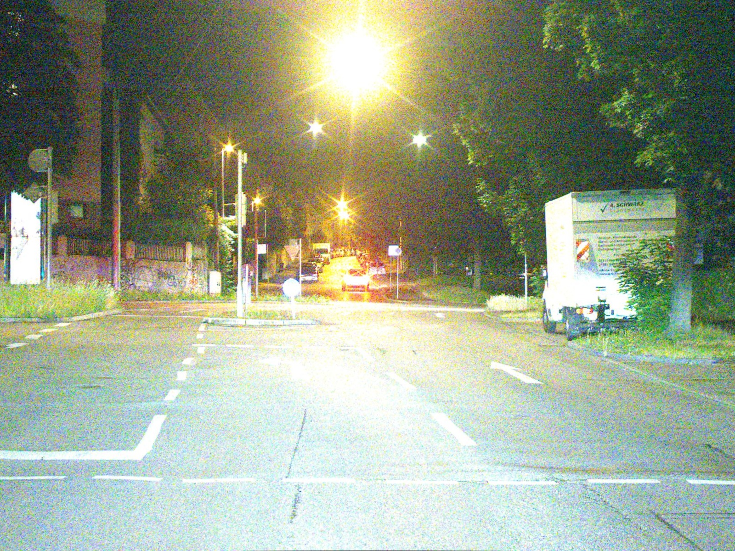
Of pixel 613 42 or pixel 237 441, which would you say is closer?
pixel 237 441

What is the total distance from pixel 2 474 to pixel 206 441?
2514 mm

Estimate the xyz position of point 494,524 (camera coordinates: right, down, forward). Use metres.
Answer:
(0.76, 1.49, 9.46)

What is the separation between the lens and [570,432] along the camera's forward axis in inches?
588

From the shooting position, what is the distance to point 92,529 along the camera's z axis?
909 centimetres

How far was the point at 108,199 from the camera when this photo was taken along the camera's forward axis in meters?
72.7

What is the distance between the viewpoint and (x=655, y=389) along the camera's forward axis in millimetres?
20394

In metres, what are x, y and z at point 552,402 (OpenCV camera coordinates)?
(2.12, 1.45, 18.10)

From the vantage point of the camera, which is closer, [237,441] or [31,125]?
[237,441]

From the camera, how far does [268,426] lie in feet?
49.1

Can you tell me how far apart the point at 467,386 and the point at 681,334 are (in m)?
9.68

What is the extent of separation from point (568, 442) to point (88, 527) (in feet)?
19.8

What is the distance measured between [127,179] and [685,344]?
44.5 m

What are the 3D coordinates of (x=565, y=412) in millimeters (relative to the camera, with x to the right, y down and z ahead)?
(2132, 1465, 16984)

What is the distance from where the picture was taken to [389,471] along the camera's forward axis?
11.9 metres

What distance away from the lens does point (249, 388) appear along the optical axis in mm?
19336

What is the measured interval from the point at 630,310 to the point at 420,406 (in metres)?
14.7

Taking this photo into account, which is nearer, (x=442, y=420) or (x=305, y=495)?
(x=305, y=495)

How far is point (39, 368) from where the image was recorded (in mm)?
22102

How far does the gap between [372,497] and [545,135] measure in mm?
32180

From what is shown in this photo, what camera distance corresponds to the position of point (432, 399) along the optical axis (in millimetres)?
18163

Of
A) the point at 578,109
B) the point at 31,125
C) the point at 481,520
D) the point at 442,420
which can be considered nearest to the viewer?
the point at 481,520

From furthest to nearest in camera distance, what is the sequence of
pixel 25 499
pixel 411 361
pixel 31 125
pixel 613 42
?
pixel 31 125
pixel 613 42
pixel 411 361
pixel 25 499
